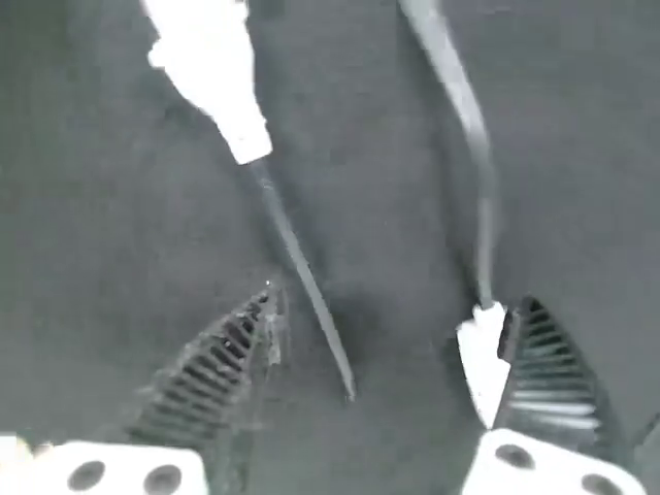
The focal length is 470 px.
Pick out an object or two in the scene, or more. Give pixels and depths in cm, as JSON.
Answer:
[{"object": "white plug", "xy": [206, 62], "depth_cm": 15.1}]

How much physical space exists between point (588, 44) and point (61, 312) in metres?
0.221

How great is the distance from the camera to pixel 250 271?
188 millimetres

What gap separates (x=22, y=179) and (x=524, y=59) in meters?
0.181

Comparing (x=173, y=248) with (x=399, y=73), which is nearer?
(x=399, y=73)

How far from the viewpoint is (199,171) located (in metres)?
0.171

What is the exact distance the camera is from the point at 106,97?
0.159 m

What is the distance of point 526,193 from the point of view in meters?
0.181

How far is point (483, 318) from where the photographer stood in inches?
7.66

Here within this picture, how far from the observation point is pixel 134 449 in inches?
2.98

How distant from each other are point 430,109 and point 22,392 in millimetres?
207

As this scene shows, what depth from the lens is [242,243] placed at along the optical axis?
0.183 metres

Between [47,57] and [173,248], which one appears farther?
[173,248]

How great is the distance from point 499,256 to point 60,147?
0.560ft

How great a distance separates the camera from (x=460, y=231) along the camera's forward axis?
7.33 inches

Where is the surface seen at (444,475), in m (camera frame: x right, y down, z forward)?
(0.061, 0.120, 0.239)

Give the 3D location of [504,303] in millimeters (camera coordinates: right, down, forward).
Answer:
(77, 27, 200)

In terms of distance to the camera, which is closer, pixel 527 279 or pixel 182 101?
pixel 182 101
